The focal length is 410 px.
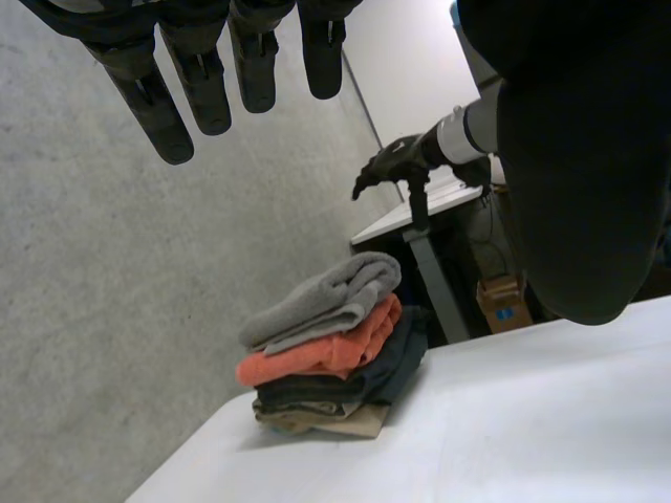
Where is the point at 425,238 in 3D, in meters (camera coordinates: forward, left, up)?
(1.678, -0.361, 0.068)

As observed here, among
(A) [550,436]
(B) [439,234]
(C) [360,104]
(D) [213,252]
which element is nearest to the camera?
(A) [550,436]

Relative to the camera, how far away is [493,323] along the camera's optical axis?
6.195 ft

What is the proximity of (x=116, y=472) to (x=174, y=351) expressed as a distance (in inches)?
9.37

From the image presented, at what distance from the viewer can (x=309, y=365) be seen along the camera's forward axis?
54.8 cm

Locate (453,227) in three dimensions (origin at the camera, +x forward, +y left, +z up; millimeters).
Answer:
(2256, -640, 149)

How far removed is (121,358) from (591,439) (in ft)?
2.390

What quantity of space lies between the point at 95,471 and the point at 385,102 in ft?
7.999

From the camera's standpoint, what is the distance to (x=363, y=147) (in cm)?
242.9

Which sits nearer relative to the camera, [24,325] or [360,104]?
[24,325]

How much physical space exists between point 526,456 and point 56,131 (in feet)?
3.019

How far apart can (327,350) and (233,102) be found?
107.3 centimetres

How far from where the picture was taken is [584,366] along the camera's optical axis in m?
0.498

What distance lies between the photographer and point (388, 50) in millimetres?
2503

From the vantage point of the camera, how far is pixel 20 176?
2.272ft

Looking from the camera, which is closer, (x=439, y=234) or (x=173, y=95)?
(x=173, y=95)

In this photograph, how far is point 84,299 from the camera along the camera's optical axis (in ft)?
2.369

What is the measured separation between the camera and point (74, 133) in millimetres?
809

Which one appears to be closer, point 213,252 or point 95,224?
point 95,224

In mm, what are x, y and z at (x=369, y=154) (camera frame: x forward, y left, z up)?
(2491, -200, 608)

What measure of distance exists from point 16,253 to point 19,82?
0.331 m

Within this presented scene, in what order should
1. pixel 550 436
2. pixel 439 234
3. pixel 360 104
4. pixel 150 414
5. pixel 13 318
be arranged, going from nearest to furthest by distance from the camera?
pixel 550 436 < pixel 13 318 < pixel 150 414 < pixel 439 234 < pixel 360 104

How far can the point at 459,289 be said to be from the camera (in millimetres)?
1805
